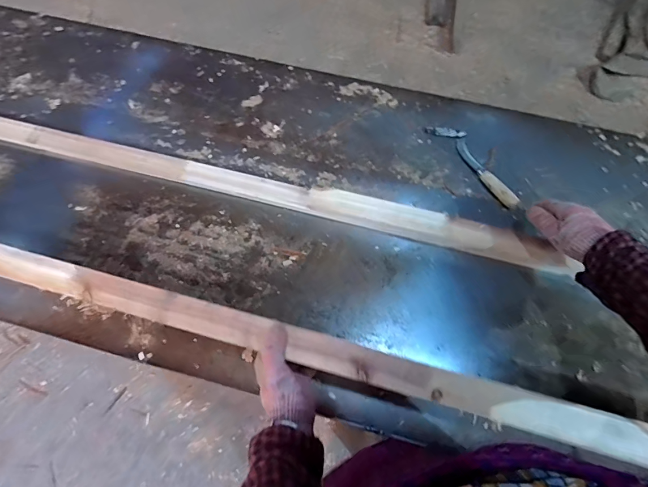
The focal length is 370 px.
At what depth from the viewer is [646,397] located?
56.1 cm

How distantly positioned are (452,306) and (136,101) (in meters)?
0.788

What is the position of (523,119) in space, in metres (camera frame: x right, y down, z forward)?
(0.425, -0.263, 0.760)

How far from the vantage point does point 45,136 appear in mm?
784

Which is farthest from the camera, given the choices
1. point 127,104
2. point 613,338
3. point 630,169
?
point 127,104

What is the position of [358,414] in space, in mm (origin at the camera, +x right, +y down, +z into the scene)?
(54, 262, 577)

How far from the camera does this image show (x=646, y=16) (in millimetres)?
1591

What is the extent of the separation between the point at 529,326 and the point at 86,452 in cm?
140.1

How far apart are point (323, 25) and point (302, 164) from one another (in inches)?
58.79

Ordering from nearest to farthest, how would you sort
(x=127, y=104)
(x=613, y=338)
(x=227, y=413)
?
(x=613, y=338) → (x=127, y=104) → (x=227, y=413)

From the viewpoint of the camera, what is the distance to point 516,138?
0.729 metres

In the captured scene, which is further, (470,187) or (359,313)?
(470,187)

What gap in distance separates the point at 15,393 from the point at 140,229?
1101 mm

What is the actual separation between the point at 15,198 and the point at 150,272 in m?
0.340

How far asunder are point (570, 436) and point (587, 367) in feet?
0.598

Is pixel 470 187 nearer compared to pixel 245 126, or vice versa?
pixel 470 187

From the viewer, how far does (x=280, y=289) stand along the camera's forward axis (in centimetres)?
66.0

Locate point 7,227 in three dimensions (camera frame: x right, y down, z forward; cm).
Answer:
(-60.3, -3.1, 72.3)

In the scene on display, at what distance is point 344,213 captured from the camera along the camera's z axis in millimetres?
681

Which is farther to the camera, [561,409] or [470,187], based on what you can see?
[470,187]

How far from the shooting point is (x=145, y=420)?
1.285 meters

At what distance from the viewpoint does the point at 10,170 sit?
769mm

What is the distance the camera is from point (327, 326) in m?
0.630
